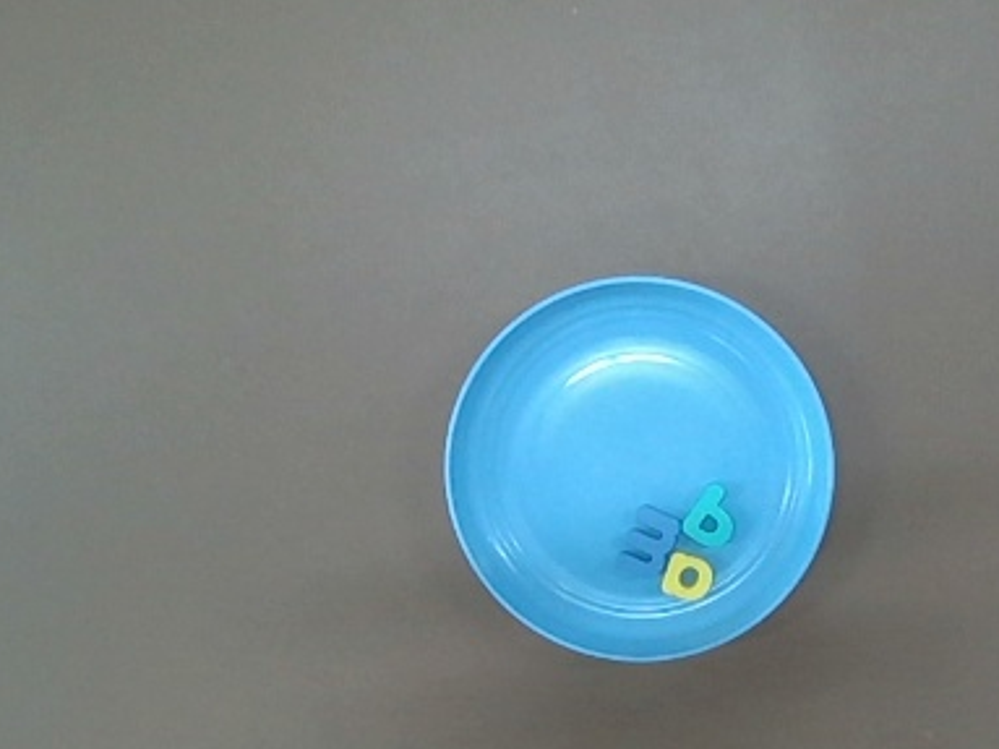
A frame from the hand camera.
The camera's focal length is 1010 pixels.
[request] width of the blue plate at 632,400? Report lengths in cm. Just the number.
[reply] 19.5
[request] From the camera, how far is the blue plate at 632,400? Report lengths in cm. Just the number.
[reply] 52.7
